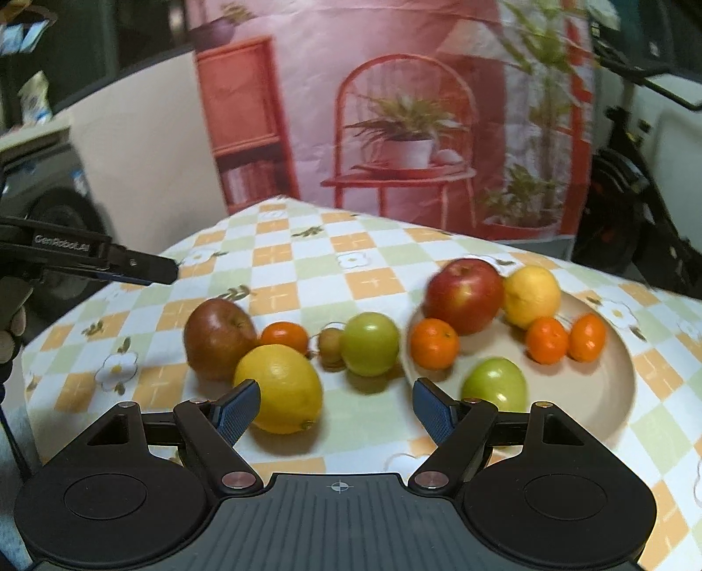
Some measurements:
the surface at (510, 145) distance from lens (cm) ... 80.8
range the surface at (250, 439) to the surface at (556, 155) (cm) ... 116.0
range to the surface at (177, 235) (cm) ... 118.6
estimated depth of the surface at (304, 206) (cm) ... 59.7
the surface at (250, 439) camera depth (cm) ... 20.9
